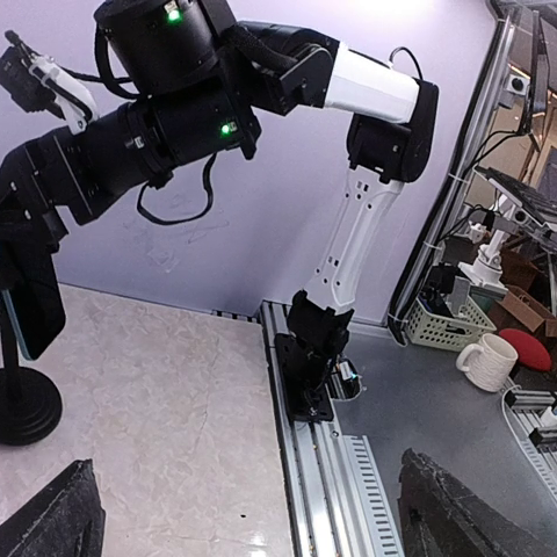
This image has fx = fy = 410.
<question>Is the phone at pixel (33,302) still farther away than 10 cm along the line the tool tip is pointing?</question>
<answer>Yes</answer>
<question>How far do I shift left or right to line up with the stand at pixel (15,400), in cm?</question>
<answer>Left: 26.4 cm</answer>
<question>The phone at pixel (33,302), relative to the gripper: left side or right side?</question>
<answer>Left</answer>
<question>How far ahead of the fingertips is the stand at pixel (15,400), measured along the gripper's pointing direction, in cm?</question>
<answer>Roughly 24.5 cm</answer>
